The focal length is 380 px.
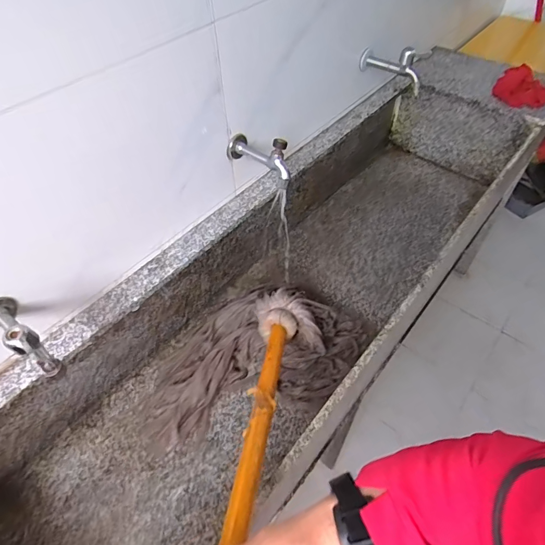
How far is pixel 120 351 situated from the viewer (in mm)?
717

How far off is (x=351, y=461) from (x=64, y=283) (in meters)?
1.047

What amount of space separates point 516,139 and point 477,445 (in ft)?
3.098

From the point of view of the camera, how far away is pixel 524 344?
4.852 feet

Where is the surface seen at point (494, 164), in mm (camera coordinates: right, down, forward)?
(611, -296, 1058)

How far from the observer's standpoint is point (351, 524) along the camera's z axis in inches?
11.67

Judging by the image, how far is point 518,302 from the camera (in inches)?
61.60

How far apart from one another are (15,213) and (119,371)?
37.2 centimetres

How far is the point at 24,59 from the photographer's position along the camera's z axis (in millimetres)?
428

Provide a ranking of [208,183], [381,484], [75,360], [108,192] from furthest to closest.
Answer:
[208,183] → [75,360] → [108,192] → [381,484]

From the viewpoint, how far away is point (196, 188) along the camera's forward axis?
0.693 meters

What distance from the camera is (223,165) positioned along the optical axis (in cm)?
70.5

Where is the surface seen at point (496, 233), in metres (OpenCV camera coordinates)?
(1.142, -0.200, 1.959)

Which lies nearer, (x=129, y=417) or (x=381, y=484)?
(x=381, y=484)

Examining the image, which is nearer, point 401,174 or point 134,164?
point 134,164

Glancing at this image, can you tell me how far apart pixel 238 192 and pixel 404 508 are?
2.014 feet

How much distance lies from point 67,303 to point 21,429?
22.4 cm

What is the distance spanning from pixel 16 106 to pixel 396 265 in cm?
79.4

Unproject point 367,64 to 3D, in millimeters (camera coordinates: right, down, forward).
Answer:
(225, -496, 917)

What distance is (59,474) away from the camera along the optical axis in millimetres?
660

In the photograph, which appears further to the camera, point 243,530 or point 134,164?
point 134,164

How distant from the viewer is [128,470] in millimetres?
665

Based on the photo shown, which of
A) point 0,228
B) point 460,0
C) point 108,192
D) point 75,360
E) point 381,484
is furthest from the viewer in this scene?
point 460,0
